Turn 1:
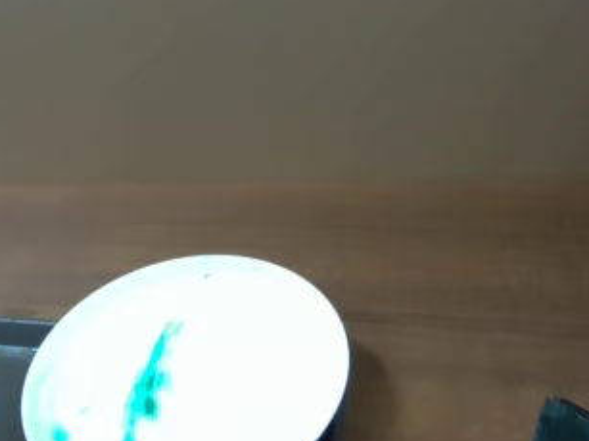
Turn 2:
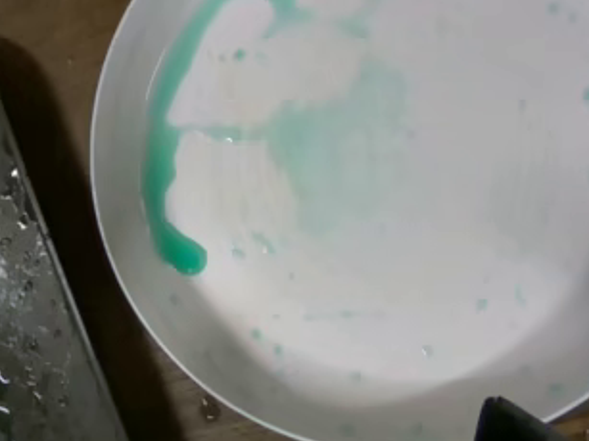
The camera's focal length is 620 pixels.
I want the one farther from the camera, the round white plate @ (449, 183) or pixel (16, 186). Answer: pixel (16, 186)
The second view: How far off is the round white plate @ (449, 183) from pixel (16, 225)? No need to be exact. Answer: roughly 17 cm
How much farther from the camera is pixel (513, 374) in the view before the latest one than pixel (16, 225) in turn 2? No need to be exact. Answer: 12 cm
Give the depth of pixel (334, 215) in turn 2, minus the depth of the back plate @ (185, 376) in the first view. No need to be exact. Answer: -14 cm
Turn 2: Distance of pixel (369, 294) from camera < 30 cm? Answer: yes
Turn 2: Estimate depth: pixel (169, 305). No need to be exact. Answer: roughly 23 cm
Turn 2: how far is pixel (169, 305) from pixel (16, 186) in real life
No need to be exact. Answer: roughly 9 cm
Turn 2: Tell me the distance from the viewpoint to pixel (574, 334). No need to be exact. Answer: roughly 20 cm
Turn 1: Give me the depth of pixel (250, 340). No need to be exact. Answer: roughly 38 cm
